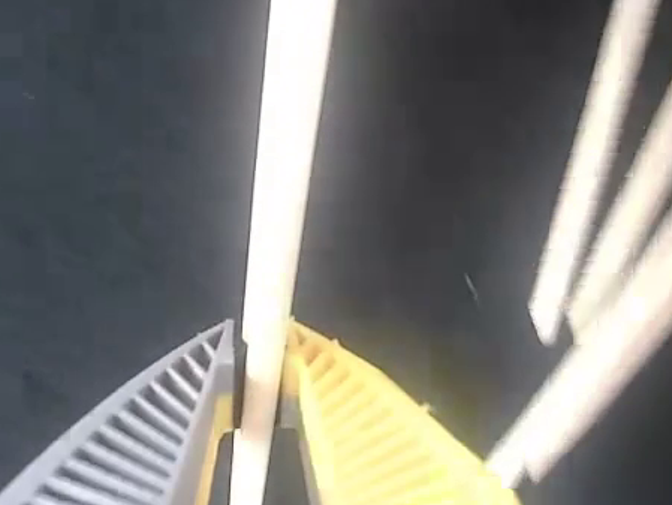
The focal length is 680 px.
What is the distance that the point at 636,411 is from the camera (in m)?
0.22

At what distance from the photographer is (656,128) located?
22.0 centimetres

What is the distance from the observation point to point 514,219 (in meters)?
0.23

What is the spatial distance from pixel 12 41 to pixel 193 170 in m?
0.10

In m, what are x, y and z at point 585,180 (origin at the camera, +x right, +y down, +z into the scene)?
(0.082, -0.024, 0.225)

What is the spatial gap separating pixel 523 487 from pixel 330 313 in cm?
8.7

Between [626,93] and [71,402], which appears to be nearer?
[626,93]

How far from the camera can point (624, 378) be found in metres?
0.22

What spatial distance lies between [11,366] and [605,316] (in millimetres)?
232

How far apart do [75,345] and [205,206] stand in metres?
0.08

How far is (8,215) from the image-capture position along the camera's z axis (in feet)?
0.93

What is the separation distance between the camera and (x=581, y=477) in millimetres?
226

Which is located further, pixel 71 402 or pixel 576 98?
pixel 71 402

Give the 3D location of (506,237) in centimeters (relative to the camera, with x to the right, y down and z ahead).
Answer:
(5.8, -0.5, 23.2)

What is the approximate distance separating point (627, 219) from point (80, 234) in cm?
20.4

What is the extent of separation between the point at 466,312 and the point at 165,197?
0.402 ft

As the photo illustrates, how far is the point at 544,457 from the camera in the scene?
22.9 centimetres

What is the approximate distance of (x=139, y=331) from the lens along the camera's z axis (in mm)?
268

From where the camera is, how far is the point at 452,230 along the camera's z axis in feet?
0.78

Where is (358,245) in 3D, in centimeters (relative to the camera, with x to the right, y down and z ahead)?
(0.8, -0.3, 24.5)
